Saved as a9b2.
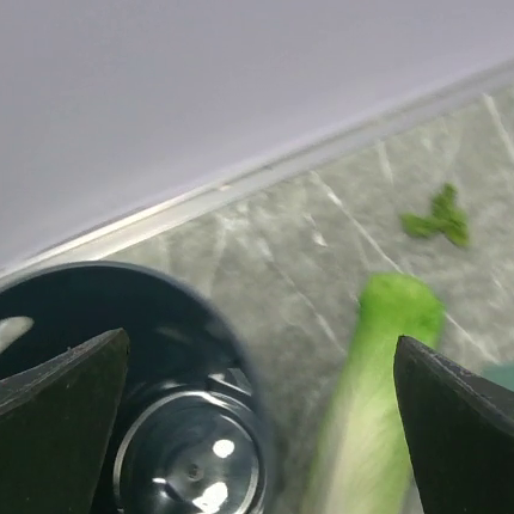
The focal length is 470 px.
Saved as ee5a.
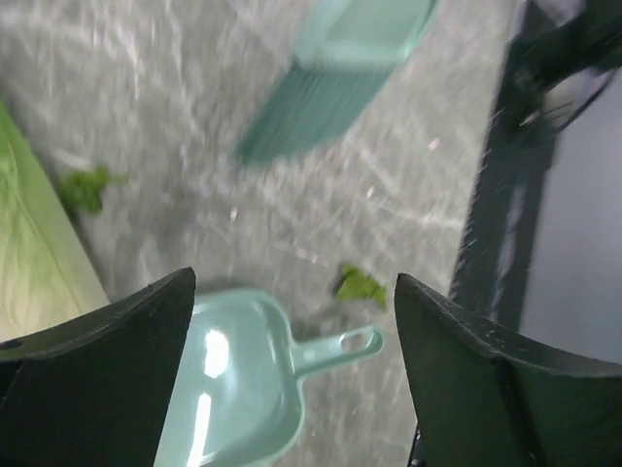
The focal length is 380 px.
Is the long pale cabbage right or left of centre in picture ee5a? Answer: left
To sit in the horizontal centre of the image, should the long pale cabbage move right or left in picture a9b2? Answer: left
